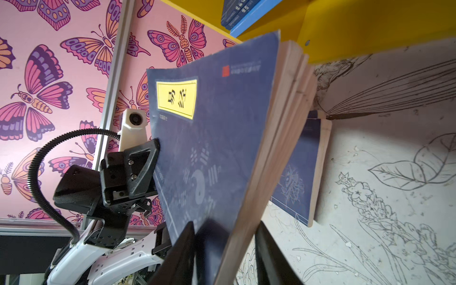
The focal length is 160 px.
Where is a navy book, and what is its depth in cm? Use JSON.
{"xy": [209, 99], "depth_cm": 10.3}
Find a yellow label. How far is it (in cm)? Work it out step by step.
Position in the image: (176, 94)
Opposite edges: (176, 82), (177, 114)
Apparent span = √((177 - 176)² + (114 - 82)²) = 32 px
Real span ≈ 3.0 cm
Distance = focal length × real span / apparent span = 160 × 3.0 / 32 = 15.0 cm
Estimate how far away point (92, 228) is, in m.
0.297
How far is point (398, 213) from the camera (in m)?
0.149
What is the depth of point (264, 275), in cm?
7.5
